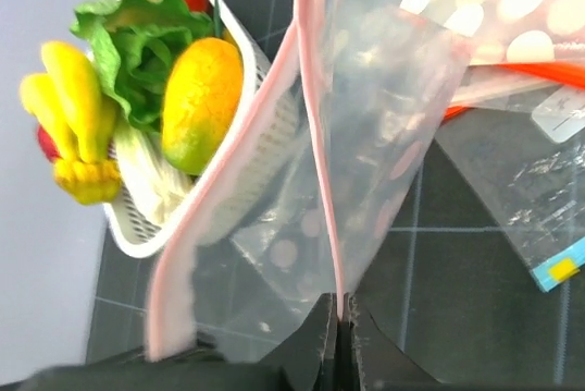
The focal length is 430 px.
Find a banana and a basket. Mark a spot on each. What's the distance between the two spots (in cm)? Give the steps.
Banana: at (38, 93), depth ≈ 40.0 cm
Basket: at (140, 239), depth ≈ 43.3 cm
Difference across the image ≈ 16.0 cm
Depth difference = 43.3 − 40.0 = 3.3 cm
Straight-line distance = √(difference across the image² + depth difference²) = √(16.0² + 3.3²) = 16.3 cm
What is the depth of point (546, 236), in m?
0.26
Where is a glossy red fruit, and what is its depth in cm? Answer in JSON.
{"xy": [46, 141], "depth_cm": 42.2}
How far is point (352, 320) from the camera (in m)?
0.12
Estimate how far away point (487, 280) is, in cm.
28.4
